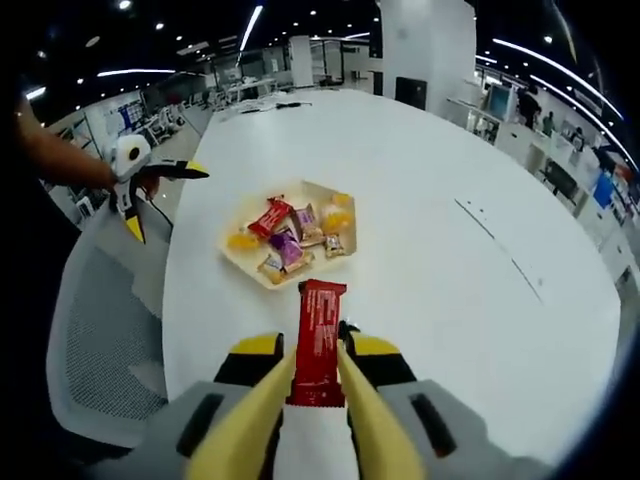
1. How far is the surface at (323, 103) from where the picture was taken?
The surface at (323, 103) sits about 102.5 centimetres away.
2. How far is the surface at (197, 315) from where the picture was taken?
The surface at (197, 315) sits about 24.6 centimetres away.
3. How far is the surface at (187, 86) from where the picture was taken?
The surface at (187, 86) sits about 403.8 centimetres away.
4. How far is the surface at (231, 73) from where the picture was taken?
The surface at (231, 73) sits about 423.6 centimetres away.
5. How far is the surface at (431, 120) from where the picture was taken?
The surface at (431, 120) sits about 79.0 centimetres away.
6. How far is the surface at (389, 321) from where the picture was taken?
The surface at (389, 321) sits about 22.8 centimetres away.
